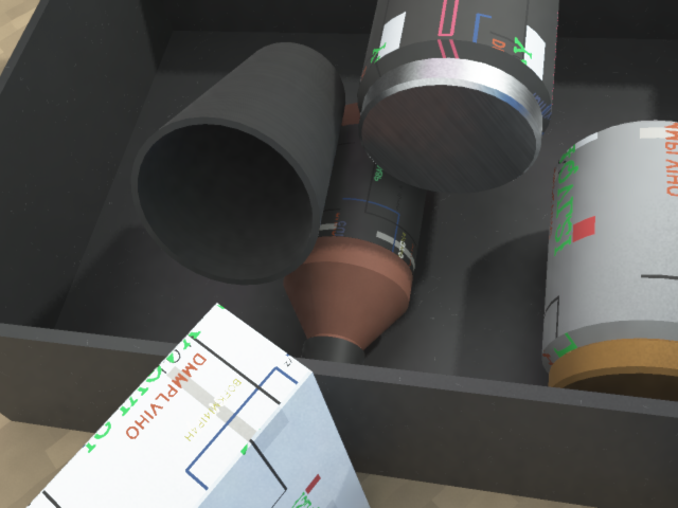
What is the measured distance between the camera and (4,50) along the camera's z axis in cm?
59.1

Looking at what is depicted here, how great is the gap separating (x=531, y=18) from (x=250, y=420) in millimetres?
229

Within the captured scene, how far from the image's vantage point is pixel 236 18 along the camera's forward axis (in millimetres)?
549

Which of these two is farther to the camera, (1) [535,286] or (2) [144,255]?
(2) [144,255]

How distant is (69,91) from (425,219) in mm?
214

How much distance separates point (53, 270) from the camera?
0.446 metres

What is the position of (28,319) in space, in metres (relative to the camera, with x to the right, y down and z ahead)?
(-0.167, 0.035, 0.426)

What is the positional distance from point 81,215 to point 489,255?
23.9 cm

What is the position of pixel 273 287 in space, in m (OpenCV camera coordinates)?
(-0.036, 0.019, 0.445)

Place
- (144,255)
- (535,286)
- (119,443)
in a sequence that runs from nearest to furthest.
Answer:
(119,443)
(535,286)
(144,255)

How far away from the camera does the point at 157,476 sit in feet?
0.697

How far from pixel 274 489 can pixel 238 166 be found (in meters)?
0.197

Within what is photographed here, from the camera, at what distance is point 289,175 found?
1.325 feet

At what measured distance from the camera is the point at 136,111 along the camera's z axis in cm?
52.6

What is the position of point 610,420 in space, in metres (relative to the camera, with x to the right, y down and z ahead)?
(0.092, 0.057, 0.272)

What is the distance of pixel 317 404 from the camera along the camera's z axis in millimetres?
238

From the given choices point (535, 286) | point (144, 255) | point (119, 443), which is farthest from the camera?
point (144, 255)

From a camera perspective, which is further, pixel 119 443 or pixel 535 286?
pixel 535 286

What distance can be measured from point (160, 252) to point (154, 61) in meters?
0.153

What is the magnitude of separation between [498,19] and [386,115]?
0.062m

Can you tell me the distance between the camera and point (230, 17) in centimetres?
54.9

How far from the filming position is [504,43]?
0.337m
